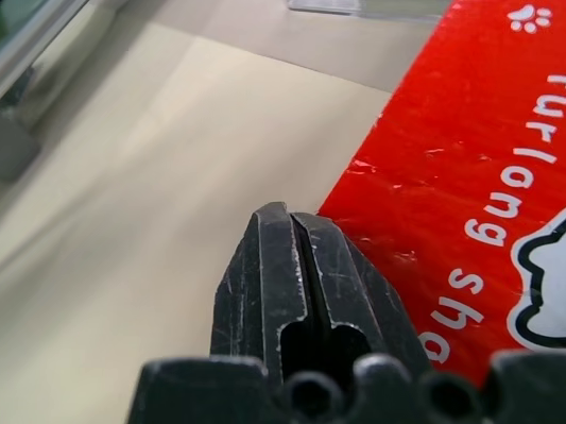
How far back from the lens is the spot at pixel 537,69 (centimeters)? 10.6 centimeters or so.
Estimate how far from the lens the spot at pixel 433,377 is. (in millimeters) That's 57 millimeters.
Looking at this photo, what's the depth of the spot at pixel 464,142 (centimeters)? It's roughly 10.5 centimeters from the lens.
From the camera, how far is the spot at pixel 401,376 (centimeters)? Roughly 5.7 centimeters.
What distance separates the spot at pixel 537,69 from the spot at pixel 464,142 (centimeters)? Looks like 2.6 centimeters.
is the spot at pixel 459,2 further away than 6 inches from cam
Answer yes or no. No.
